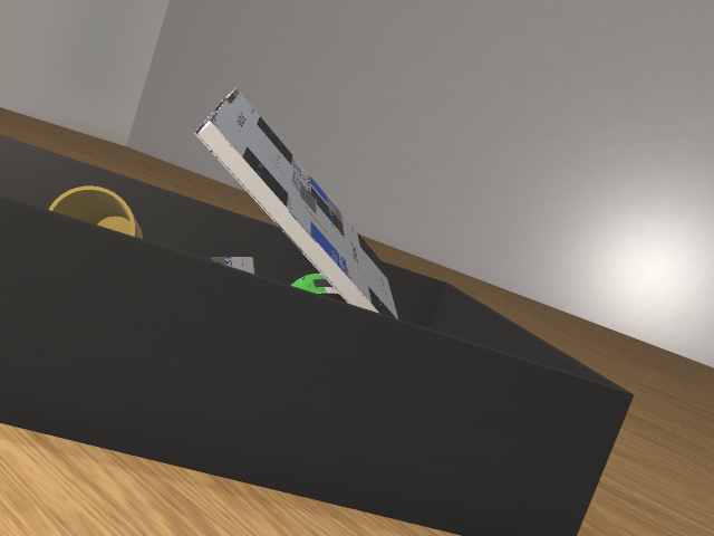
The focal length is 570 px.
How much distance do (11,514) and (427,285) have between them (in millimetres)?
560

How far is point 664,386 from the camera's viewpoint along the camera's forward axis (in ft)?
4.762

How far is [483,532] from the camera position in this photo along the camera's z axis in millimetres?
367

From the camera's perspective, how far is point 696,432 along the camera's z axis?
987 mm

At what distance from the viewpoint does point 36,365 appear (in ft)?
1.023

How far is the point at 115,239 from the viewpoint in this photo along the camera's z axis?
0.308 metres

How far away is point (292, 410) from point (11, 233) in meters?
0.179

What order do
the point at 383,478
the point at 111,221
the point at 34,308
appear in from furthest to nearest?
the point at 111,221, the point at 383,478, the point at 34,308

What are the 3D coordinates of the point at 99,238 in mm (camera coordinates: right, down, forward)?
(-138, -16, 306)

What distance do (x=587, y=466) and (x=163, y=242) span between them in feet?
1.724

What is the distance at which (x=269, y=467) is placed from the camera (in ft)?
1.114

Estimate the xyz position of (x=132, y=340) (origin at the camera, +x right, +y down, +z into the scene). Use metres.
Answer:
(-0.125, 0.040, 0.317)

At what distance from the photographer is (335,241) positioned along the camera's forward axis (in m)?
0.483

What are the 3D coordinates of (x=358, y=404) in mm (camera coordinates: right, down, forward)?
(1, 82, 341)

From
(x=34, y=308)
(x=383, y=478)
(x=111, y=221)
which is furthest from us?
(x=111, y=221)

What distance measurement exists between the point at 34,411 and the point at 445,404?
235 millimetres

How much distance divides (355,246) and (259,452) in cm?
25.0

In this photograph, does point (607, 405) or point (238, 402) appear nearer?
point (238, 402)

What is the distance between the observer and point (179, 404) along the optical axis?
326 millimetres

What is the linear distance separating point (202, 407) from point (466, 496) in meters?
0.174

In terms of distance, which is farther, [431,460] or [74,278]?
[431,460]

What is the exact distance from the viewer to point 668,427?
951 mm
